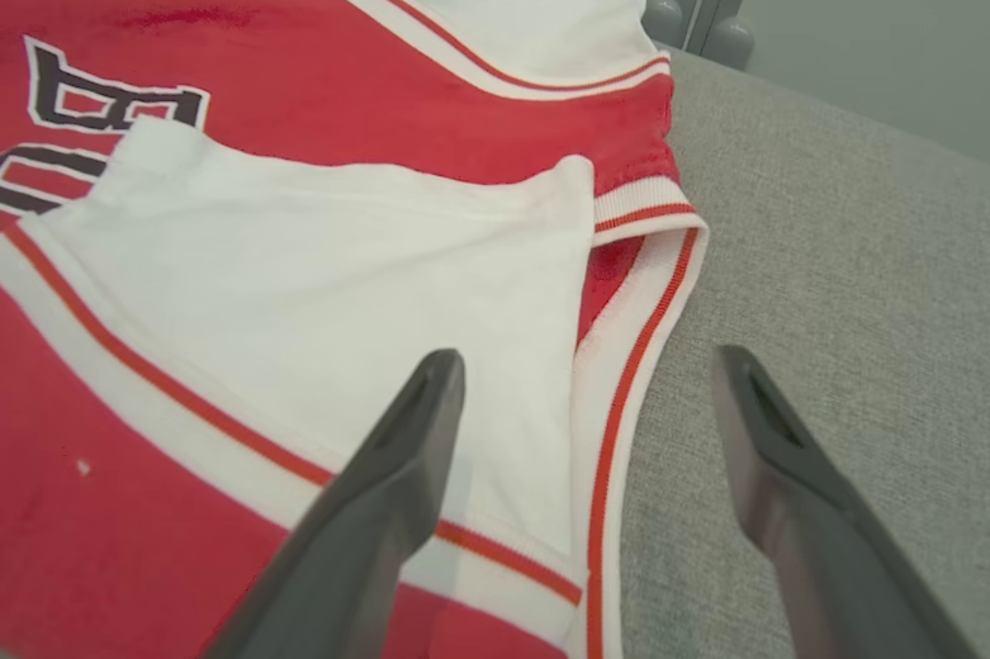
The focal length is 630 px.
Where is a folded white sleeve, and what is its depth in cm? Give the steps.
Pixel: (326, 280)
Endpoints: (110, 315), (571, 356)
Span in the image = √((571 - 110)² + (356 - 315)²) = 463 px
Real span ≈ 11.0 cm
Depth = focal length × real span / span in the image = 630 × 11.0 / 463 = 15.0 cm
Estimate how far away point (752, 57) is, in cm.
58.0
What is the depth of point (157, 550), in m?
0.12
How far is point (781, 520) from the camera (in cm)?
7.9
